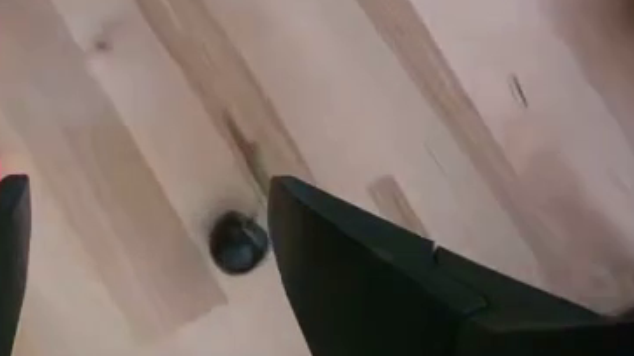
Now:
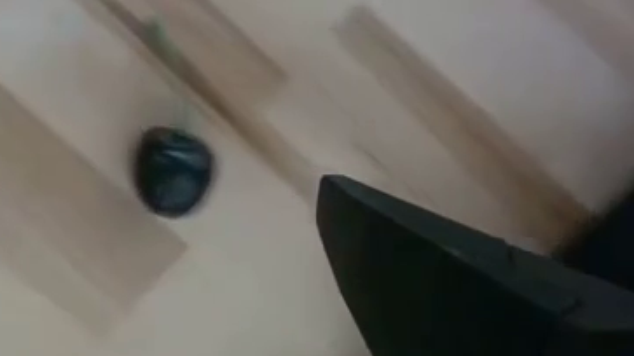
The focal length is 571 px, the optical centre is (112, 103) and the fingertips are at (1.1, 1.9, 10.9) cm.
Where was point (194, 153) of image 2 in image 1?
[258, 235]
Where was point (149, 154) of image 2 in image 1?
[226, 228]
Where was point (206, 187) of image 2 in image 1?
[260, 260]
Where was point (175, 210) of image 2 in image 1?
[233, 269]
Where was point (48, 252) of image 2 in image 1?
[131, 276]
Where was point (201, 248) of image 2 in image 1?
[236, 304]
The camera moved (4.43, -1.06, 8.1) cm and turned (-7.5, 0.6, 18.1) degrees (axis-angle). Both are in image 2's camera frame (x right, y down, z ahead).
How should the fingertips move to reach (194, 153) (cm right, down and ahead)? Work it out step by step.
Same point in image 1: (258, 235)
Lens distortion: small
With the camera's turn undone = (258, 235) rotated by (7.5, -0.6, -18.1) degrees = (271, 110)
Shift in x = 271 - 194 = 77 px
Pixels from centre = 271 - 112 = 159 px
Depth = (focal length * move right - pixels from centre * move ahead) / shift = (571 * 4.43 - 159 * 8.1) / 77 = (2529.53 - 1287.9) / 77 = 1241.63 / 77 = 16.1 cm
Right of the camera = (x - centre x) * depth / focal length = (194 - 112) * 16.1 / 571 = 2.3 cm
Down from the camera = (y - centre y) * depth / focal length = (153 - 103) * 16.1 / 571 = 1.4 cm
From the fingertips = (right, down, depth) - fingertips = (2.3, 1.4, 16.1) - (1.1, 1.9, 10.9) = (1.2, -0.5, 5.2) cm
Between the fingers? no
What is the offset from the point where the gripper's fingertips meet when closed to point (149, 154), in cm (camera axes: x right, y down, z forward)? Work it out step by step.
Same point in image 1: (226, 228)
Lens distortion: small
With the camera's turn undone = (226, 228) rotated by (7.5, -0.6, -18.1) degrees = (239, 113)
Shift in x = 239 - 149 = 90 px
Pixels from centre = 239 - 112 = 127 px
Depth = (focal length * move right - pixels from centre * move ahead) / shift = (571 * 4.43 - 127 * 8.1) / 90 = (2529.53 - 1028.7) / 90 = 1500.83 / 90 = 16.7 cm
Right of the camera = (x - centre x) * depth / focal length = (149 - 112) * 16.7 / 571 = 1.1 cm
Down from the camera = (y - centre y) * depth / focal length = (154 - 103) * 16.7 / 571 = 1.5 cm
From the fingertips = (right, down, depth) - fingertips = (1.1, 1.5, 16.7) - (1.1, 1.9, 10.9) = (0.0, -0.4, 5.8) cm
Between the fingers? no
